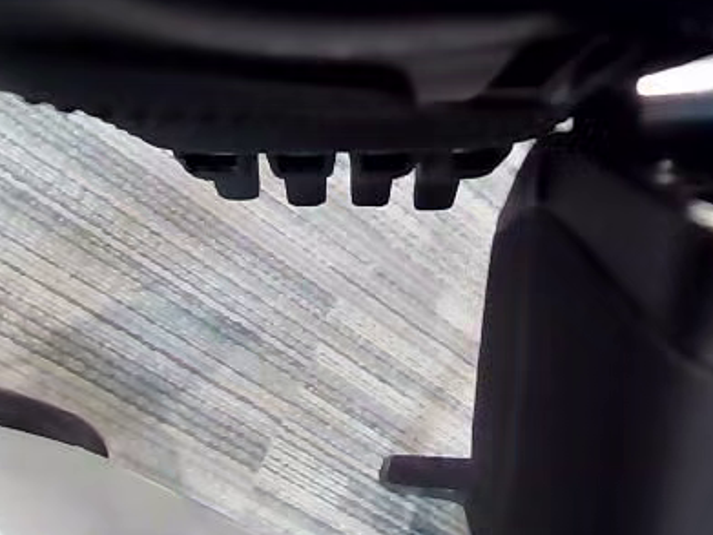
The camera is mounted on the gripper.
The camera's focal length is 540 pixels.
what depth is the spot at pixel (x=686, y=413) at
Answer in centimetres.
I'd estimate 4.2 centimetres.
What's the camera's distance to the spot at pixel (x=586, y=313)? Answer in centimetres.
Depth: 5.0 centimetres.
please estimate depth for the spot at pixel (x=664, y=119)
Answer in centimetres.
It's 4.6 centimetres away.
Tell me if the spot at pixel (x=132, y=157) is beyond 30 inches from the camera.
No.
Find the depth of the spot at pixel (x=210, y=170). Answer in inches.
4.0 inches from the camera.
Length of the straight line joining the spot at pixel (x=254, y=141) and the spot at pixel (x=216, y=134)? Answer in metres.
Just about 0.005 metres.
